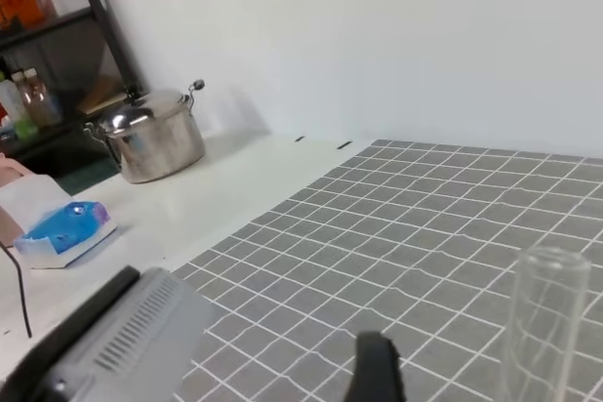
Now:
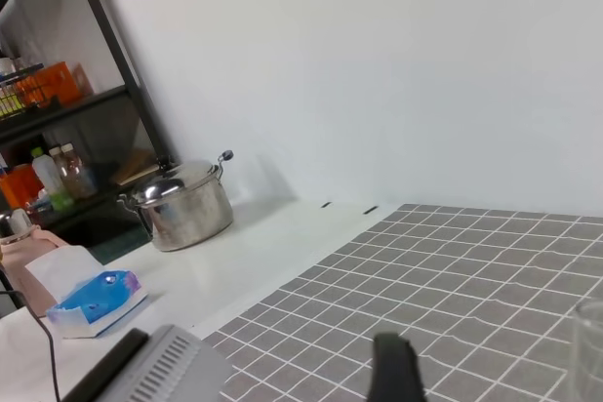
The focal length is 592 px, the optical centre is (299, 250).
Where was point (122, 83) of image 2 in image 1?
[87, 5]
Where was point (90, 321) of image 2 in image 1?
[58, 252]
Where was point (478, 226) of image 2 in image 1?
[450, 163]
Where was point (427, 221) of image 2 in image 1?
[400, 156]
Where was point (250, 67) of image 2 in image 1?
out of view
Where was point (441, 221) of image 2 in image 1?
[414, 157]
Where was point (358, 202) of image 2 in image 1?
[332, 137]
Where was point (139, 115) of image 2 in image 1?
[105, 40]
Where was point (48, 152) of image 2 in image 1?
[10, 77]
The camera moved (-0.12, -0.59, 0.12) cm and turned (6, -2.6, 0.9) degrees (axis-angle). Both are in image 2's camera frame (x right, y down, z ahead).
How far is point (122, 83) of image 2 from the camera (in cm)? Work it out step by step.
In image 1: (87, 5)
Lens distortion: small
With the camera's turn undone = (87, 5) rotated by (-6, 2.6, -0.9) degrees = (121, 81)
Shift in y = 81 - 83 = -2 px, too small to triangulate
Depth by eye ≈ 175.2 cm
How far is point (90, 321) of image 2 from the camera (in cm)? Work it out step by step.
In image 1: (58, 252)
Lens distortion: small
With the camera's turn undone = (58, 252) rotated by (-6, 2.6, -0.9) degrees = (88, 317)
Shift in y = 317 - 321 = -4 px, too small to triangulate
Depth by eye ≈ 98.8 cm
